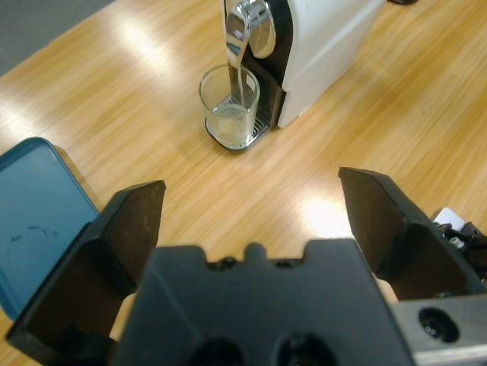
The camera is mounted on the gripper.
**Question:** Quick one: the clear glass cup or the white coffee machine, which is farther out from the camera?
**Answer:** clear glass cup

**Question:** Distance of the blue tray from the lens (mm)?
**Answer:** 326

